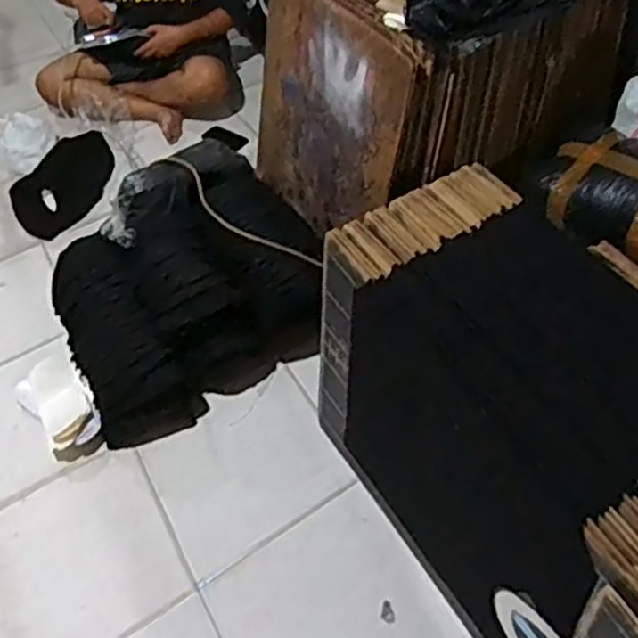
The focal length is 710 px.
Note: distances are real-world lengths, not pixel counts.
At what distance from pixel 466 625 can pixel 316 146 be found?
43.67 inches

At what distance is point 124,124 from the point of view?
263.2 centimetres

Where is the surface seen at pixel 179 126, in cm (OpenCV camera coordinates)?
(-52.0, -73.6, 260.2)

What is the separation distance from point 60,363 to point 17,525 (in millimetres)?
404

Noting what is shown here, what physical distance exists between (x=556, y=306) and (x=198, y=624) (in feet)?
3.101

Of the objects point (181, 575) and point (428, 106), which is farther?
point (181, 575)

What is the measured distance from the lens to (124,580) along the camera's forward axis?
5.308 ft

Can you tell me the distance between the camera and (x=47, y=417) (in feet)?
6.100

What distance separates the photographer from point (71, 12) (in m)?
2.513

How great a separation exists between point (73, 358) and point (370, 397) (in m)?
0.886

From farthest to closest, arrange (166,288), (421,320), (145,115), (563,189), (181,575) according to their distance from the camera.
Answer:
(145,115), (166,288), (181,575), (563,189), (421,320)

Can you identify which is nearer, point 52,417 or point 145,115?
point 52,417

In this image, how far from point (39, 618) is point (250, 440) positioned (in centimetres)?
52.6

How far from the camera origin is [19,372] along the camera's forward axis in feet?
6.364

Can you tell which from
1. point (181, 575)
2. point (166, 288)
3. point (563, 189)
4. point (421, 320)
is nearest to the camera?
point (421, 320)

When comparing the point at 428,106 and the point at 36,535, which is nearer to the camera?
the point at 428,106

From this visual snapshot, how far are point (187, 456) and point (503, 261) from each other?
90.1cm

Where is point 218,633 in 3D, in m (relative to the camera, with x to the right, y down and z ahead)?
(-0.187, 0.585, 1.534)

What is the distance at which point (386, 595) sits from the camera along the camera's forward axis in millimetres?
1529

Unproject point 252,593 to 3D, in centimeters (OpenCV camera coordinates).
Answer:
(-12.7, 52.7, 157.4)

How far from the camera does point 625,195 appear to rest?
1.394 metres

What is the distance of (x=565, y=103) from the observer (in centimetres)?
165.4

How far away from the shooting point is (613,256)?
118.6cm
